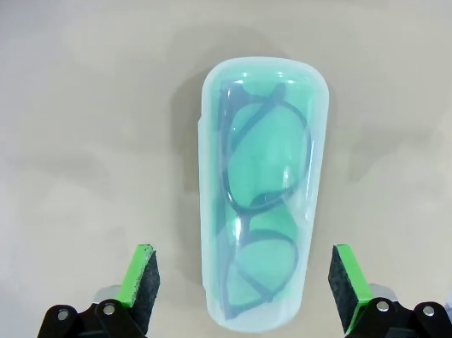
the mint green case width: 2.6 inches
